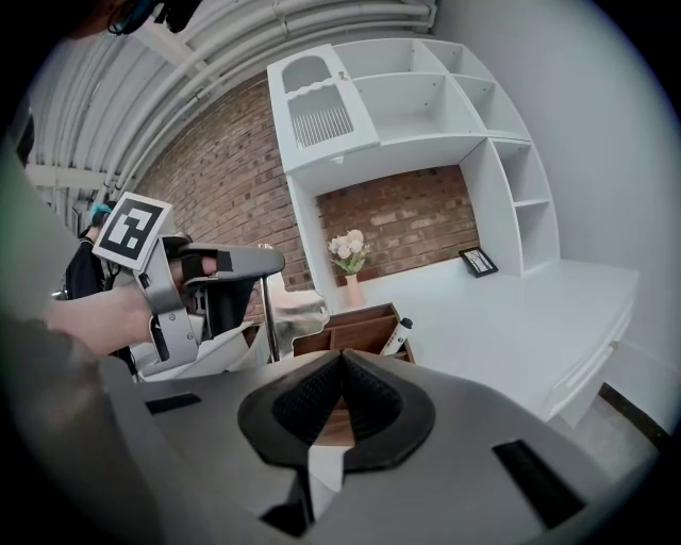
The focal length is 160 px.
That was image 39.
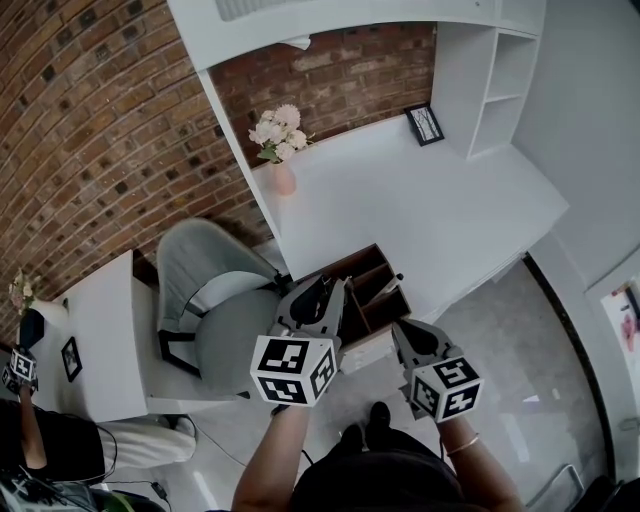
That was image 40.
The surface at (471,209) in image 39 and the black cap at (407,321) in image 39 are 83 centimetres apart.
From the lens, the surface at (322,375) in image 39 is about 8 centimetres away.
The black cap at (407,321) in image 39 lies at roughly 17 centimetres from the camera.
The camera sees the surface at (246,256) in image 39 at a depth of 15 centimetres.
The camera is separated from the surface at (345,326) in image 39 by 23 centimetres.
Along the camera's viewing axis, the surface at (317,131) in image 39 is 40 centimetres out.
